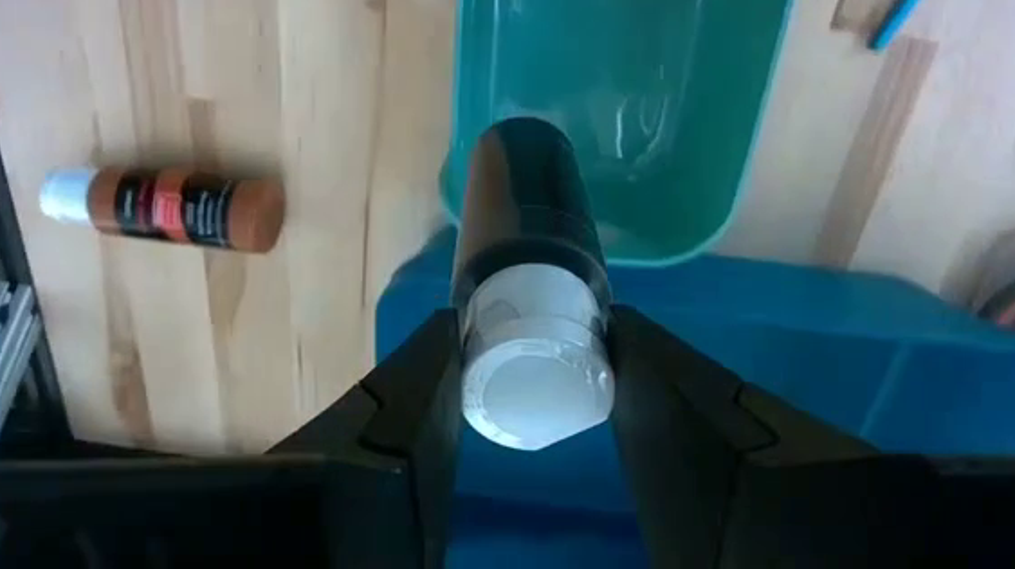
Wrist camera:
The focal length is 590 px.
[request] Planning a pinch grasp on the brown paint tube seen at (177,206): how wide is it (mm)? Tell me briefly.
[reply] About 30 millimetres, judging by the image.
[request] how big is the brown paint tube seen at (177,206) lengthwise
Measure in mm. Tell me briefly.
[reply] close to 102 millimetres
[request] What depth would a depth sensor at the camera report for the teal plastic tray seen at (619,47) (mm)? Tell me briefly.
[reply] Depth: 235 millimetres.
